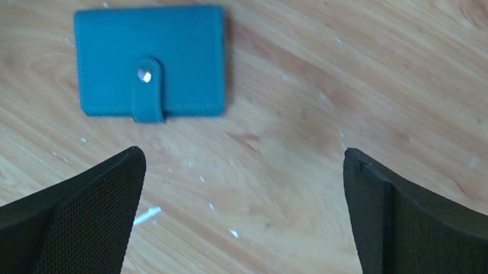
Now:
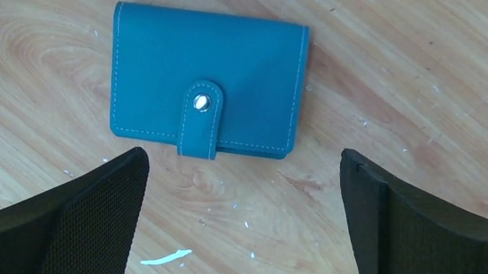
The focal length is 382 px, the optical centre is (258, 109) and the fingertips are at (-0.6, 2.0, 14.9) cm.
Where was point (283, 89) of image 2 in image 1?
[208, 56]
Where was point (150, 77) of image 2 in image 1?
[105, 63]
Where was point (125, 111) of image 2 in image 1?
[90, 93]
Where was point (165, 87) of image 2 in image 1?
[117, 68]
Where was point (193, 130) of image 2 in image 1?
[142, 99]
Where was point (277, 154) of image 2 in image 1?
[213, 112]
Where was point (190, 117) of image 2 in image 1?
[138, 88]
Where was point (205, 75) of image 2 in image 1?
[146, 54]
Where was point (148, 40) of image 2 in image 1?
[100, 34]
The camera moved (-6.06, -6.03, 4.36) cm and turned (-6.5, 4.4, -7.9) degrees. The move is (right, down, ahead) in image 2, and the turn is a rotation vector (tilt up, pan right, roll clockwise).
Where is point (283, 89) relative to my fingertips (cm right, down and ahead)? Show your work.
In image 1: (208, 56)
Lens distortion: small
Corrected for the turn = (208, 56) rotated by (6.5, -4.4, 7.9) degrees = (187, 1)
Shift in x = 187 - 283 = -96 px
Pixels from centre = 187 - 258 = -71 px
Depth = (focal length * move right - pixels from centre * move ahead) / shift = (382 * (-6.06) - (-71) * 4.36) / (-96) = (-2314.92 - (-309.56)) / (-96) = -2005.36 / (-96) = 20.9 cm
Right of the camera = (x - centre x) * depth / focal length = (283 - 258) * 20.9 / 382 = 1.4 cm
Down from the camera = (y - centre y) * depth / focal length = (89 - 109) * 20.9 / 382 = -1.1 cm
Offset = (right, down, depth) - fingertips = (1.4, -1.1, 20.9) - (-0.6, 2.0, 14.9) = (2.0, -3.1, 6.0) cm
Would closing now pinch that exact spot? no
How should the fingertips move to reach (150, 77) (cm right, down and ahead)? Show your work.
In image 1: (105, 63)
Lens distortion: small
Corrected for the turn = (105, 63) rotated by (6.5, -4.4, 7.9) degrees = (77, -8)
Shift in y = -8 - 77 = -85 px
Pixels from centre = -8 - 109 = -117 px
Depth = (focal length * move down - pixels from centre * move ahead) / shift = (382 * (-6.03) - (-117) * 4.36) / (-85) = (-2303.46 - (-510.12)) / (-85) = -1793.34 / (-85) = 21.1 cm
Right of the camera = (x - centre x) * depth / focal length = (150 - 258) * 21.1 / 382 = -6.0 cm
Down from the camera = (y - centre y) * depth / focal length = (77 - 109) * 21.1 / 382 = -1.8 cm
Offset = (right, down, depth) - fingertips = (-6.0, -1.8, 21.1) - (-0.6, 2.0, 14.9) = (-5.4, -3.8, 6.2) cm
Would closing now pinch that exact spot? no
